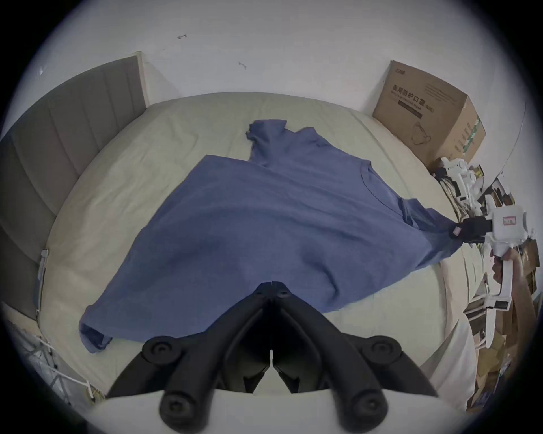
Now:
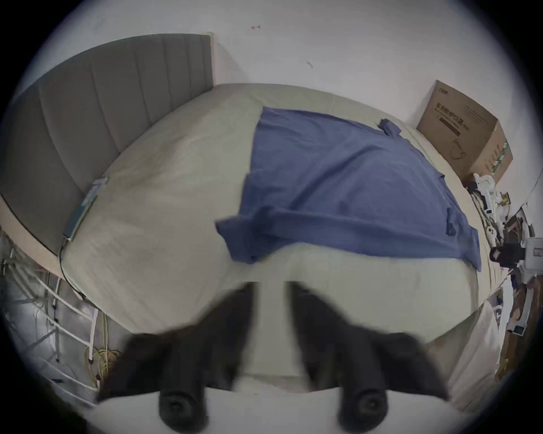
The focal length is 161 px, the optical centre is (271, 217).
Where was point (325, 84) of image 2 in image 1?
[262, 84]
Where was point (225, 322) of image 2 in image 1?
on the gripper
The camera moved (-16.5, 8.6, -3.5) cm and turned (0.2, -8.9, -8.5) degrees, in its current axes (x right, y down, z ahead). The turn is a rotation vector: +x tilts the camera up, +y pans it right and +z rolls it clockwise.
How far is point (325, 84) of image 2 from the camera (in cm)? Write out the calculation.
Match in image 1: (262, 84)
Lens distortion: too large to triangulate
Estimated depth ≈ 74.0 cm
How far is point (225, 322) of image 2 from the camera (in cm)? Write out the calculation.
Match in image 1: it moves with the camera, so can't triangulate
Estimated depth ≈ 6.5 cm
